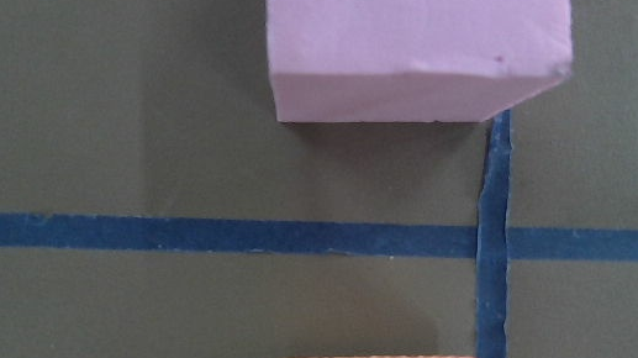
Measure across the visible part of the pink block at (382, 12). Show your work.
Actual size ≈ 6.2 cm
Endpoints: (267, 12), (570, 12)
Apparent size = 570 - 267 = 303 px
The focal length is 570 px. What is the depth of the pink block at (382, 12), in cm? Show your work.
Distance from the camera = focal length × actual size / apparent size = 570 × 6.2 / 303 = 11.7 cm
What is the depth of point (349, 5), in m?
0.115
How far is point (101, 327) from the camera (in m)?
0.167
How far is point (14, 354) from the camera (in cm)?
16.5
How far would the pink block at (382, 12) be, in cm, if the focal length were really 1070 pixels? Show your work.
Distance from the camera = focal length × actual size / apparent size = 1070 × 6.2 / 303 = 21.9 cm
